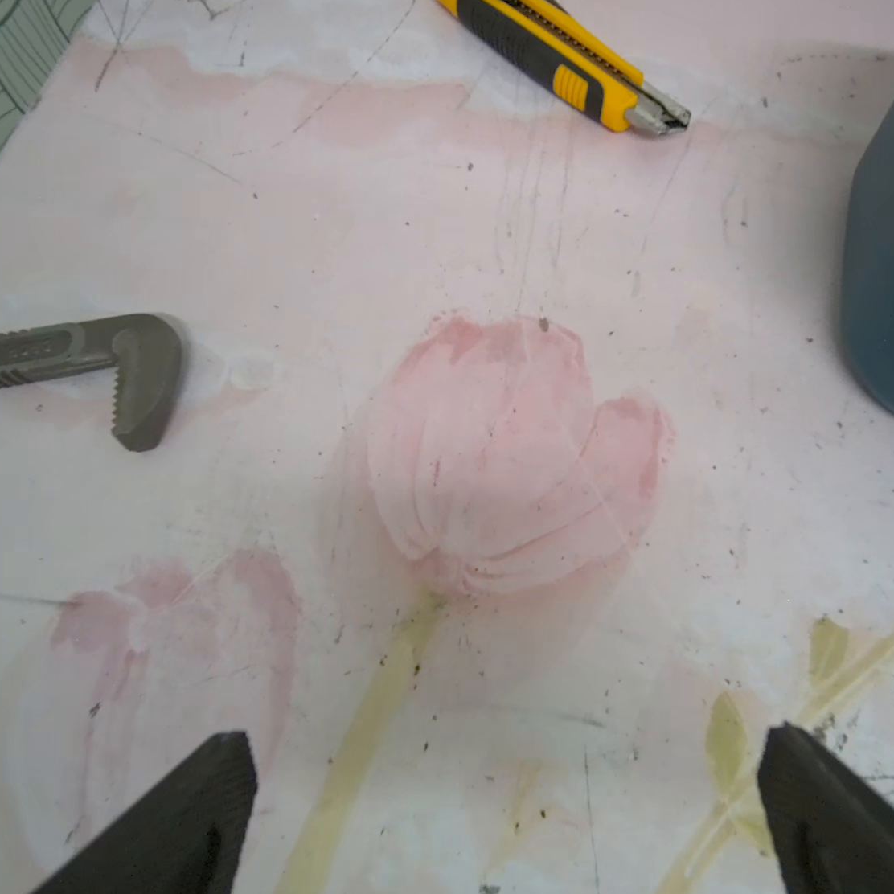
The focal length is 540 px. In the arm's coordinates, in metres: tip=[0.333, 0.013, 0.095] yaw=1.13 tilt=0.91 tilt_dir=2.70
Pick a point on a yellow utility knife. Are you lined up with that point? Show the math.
Yellow utility knife: at (514, 17)
Where the gripper would land if it went straight down: (504, 747)
Offset right in the image ≈ 0.005 m
Offset up in the image ≈ 0.290 m
Image right, in the arm's axes = (cos(yaw), sin(yaw)) = (cos(1.13), sin(1.13)) = (0.427, 0.904)
Image up, in the arm's axes = (-sin(yaw), cos(yaw)) = (-0.904, 0.427)
Move = offset right × image right + offset up × image up = 0.005 × (0.427, 0.904) + 0.290 × (-0.904, 0.427) = (-0.260, 0.128) m
Goal = tip + move = (0.333, 0.013) + (-0.260, 0.128) = (0.073, 0.141) m
Distance to move = √((-0.260)² + 0.128²) = 0.290 m
Lined up (within 0.02 m)? 0.290 ≥ 0.02, so no
